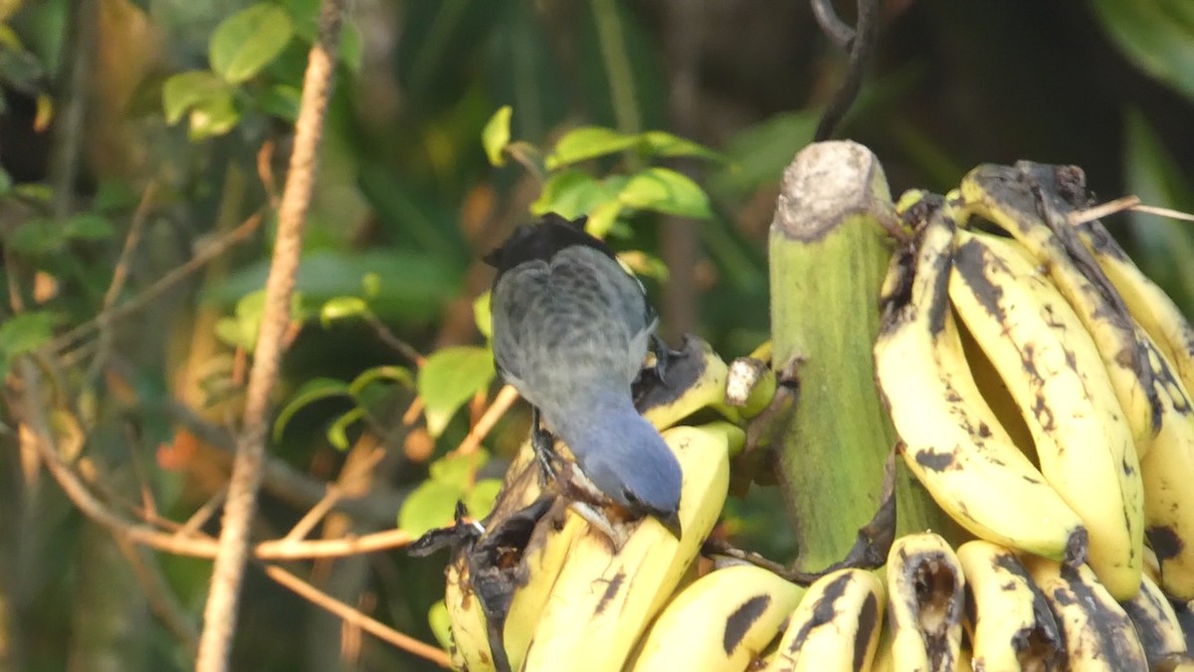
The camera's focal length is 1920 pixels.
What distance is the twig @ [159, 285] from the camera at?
~91.0 centimeters
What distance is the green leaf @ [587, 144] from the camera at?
~82.6 centimeters
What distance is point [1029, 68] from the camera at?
~120.8 centimeters
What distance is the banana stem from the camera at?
~63.4 centimeters
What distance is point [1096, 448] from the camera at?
~57.4 centimeters
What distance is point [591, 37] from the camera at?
~119.3 centimeters
